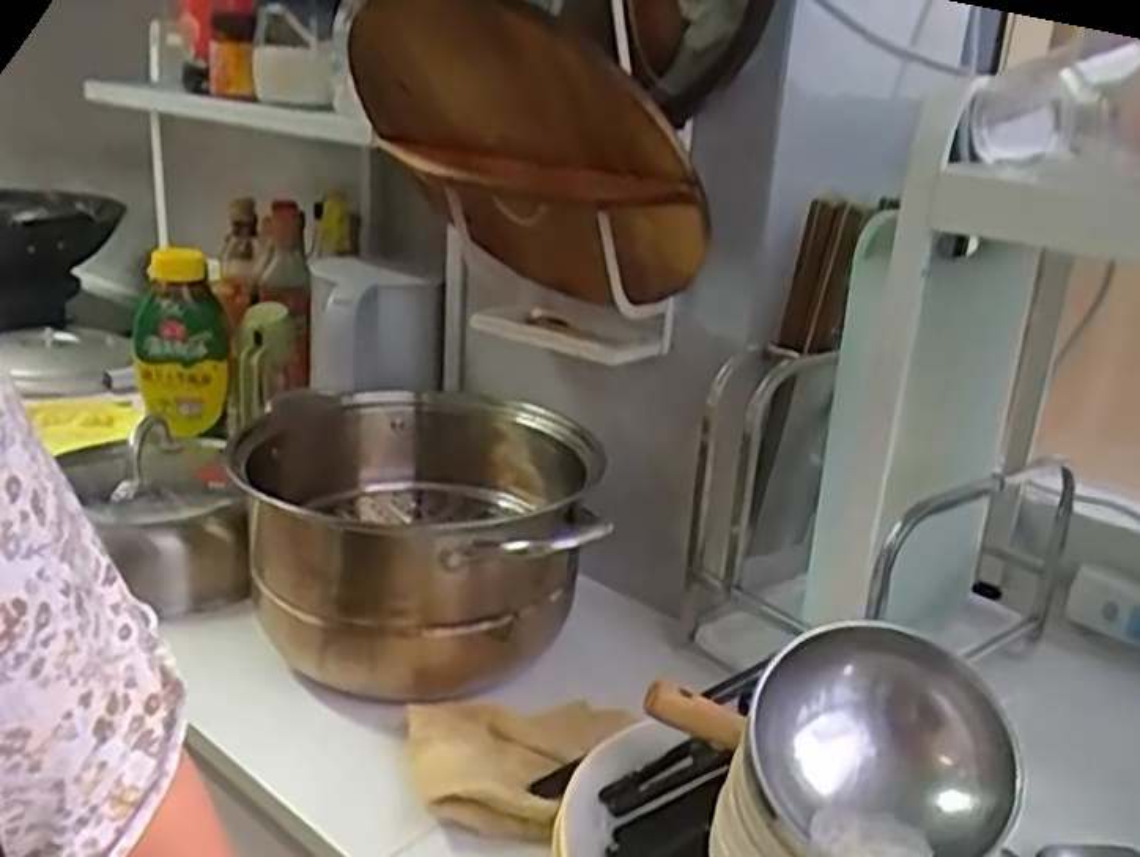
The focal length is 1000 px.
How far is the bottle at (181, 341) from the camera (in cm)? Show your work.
Edge pixels: (181, 247), (181, 437)
Physical span ≈ 20.3 cm
Apparent span = 437 - 247 = 190 px
Depth = focal length * physical span / apparent span = 1000 * 20.3 / 190 = 106.8 cm
